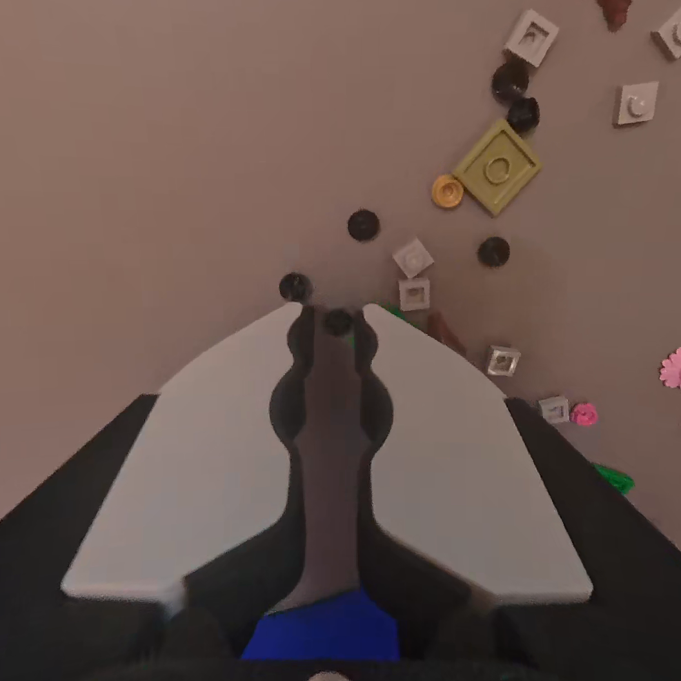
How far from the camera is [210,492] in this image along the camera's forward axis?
0.074 m

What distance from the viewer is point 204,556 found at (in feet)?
0.215

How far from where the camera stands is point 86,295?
139mm

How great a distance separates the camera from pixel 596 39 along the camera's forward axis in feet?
0.383

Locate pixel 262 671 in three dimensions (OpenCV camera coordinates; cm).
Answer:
(-0.8, 3.3, 5.1)

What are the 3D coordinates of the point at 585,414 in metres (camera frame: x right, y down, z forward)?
(0.077, 0.024, 0.163)

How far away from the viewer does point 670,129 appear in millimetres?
126

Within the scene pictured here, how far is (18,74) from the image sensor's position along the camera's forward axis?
0.114 meters

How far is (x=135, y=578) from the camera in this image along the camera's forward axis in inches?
2.47

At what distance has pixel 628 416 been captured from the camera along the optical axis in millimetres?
169

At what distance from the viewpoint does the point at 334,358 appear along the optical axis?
0.502ft
